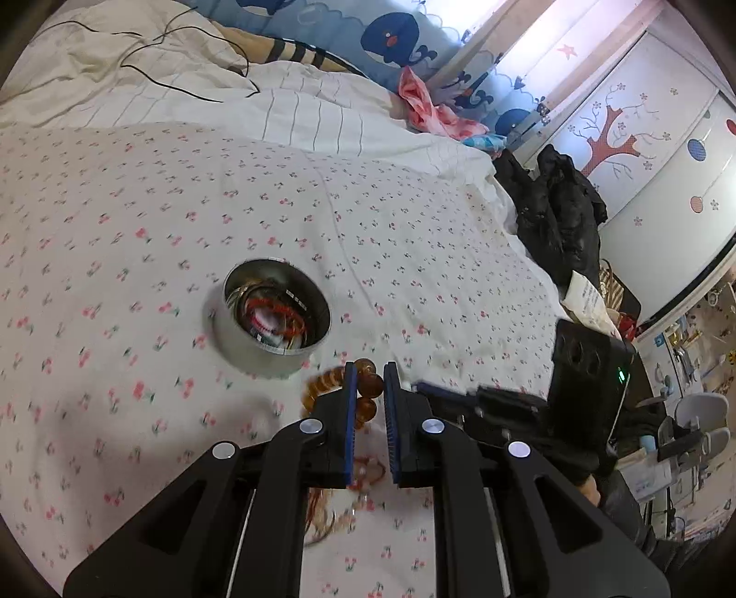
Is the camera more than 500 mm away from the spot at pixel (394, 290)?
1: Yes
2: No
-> 2
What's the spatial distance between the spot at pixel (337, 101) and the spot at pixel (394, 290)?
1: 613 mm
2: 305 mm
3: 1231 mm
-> 1
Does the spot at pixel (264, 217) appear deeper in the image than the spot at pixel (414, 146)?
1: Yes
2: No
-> 2
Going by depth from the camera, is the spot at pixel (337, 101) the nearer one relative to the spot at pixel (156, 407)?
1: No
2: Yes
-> 1
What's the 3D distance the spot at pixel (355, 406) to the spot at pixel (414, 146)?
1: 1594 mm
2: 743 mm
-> 2
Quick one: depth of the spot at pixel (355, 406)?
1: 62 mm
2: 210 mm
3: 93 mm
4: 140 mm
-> 3
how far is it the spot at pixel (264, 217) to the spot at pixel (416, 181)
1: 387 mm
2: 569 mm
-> 1
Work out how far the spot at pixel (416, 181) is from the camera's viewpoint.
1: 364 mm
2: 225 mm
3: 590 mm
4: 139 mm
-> 3
